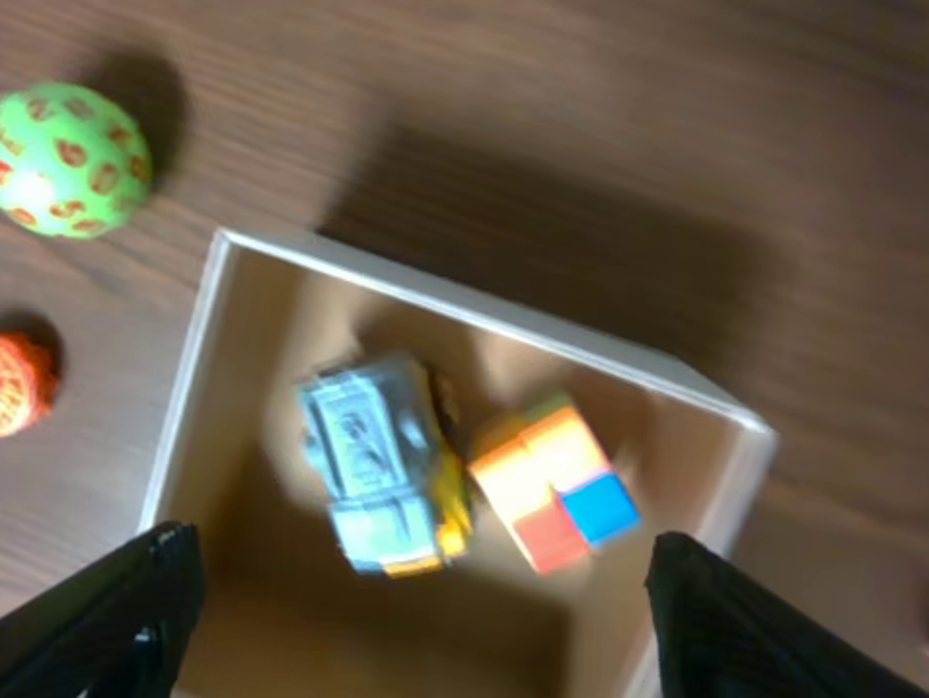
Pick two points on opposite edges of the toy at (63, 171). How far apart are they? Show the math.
Physical size ≈ 6.1 cm
Opposite edges: (63, 84), (63, 234)
Size in the image = 234 − 84 = 150 px
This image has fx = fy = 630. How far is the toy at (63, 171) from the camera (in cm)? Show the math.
Distance = focal length × physical size / size in the image = 630 × 6.1 / 150 = 25.6 cm
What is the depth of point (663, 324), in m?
0.294
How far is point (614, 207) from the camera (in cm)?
28.7
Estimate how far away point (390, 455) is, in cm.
24.6
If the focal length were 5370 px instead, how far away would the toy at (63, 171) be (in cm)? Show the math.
Distance = focal length × physical size / size in the image = 5370 × 6.1 / 150 = 218.4 cm
